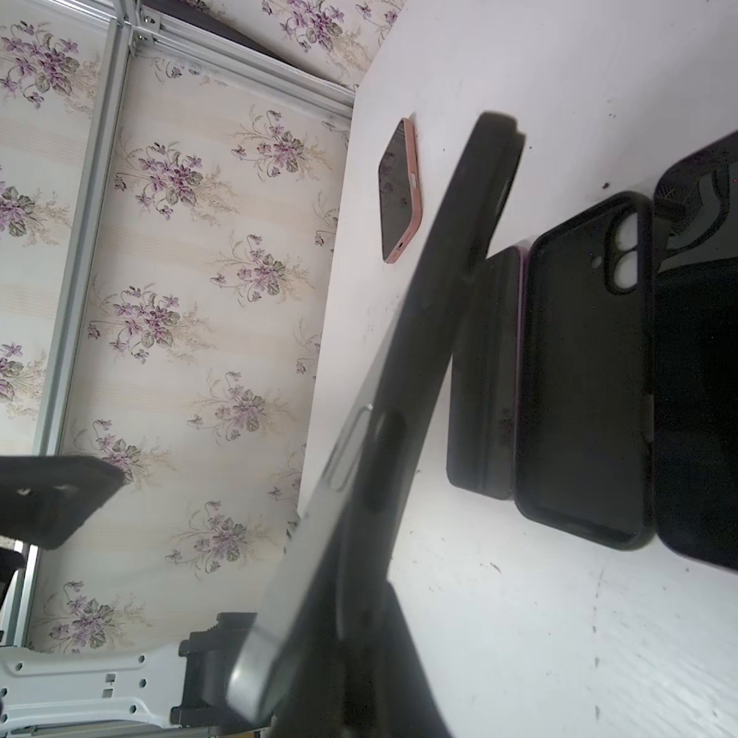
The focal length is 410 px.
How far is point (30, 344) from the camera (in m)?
0.633
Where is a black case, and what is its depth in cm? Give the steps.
Pixel: (569, 465)
Opposite edges: (548, 524), (552, 230)
Size in the image = √((552 - 548)² + (524 - 230)²) = 294 px
Physical size ≈ 15.1 cm
Depth = focal length · physical size / size in the image = 410 · 15.1 / 294 = 21.1 cm
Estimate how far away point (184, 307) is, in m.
0.709
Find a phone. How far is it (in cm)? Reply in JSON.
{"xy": [401, 213], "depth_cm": 44.0}
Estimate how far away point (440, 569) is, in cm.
30.1
